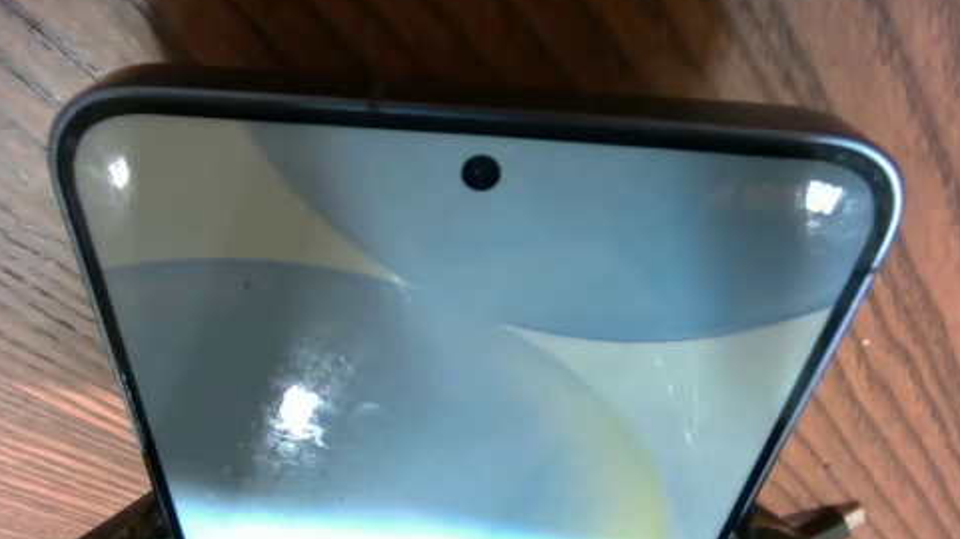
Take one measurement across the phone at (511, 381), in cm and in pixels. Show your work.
Real size ≈ 7.5 cm
Opposite edges: (110, 355), (805, 401)
Size in the image = √((805 - 110)² + (401 - 355)²) = 697 px
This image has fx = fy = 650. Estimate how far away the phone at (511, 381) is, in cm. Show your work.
Depth = focal length × real size / size in the image = 650 × 7.5 / 697 = 7.0 cm
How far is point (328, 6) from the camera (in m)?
0.07
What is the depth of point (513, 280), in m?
0.06
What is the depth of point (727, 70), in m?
0.08
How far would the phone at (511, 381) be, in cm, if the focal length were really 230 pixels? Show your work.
Depth = focal length × real size / size in the image = 230 × 7.5 / 697 = 2.5 cm
